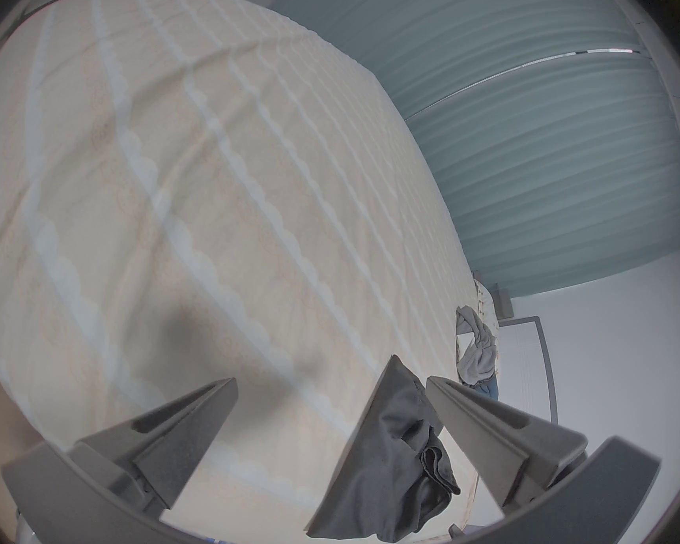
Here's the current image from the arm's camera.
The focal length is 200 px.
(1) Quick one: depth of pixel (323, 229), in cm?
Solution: Approximately 21.6 centimetres.
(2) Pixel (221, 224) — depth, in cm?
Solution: Approximately 13.1 centimetres.
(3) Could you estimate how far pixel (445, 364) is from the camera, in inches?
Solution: Approximately 17.2 inches.
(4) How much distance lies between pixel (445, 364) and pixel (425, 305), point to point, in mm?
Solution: Approximately 181 millimetres.
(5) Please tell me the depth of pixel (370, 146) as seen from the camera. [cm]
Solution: Approximately 39.4 centimetres.
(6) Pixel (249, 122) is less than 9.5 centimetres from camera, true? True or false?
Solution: False.
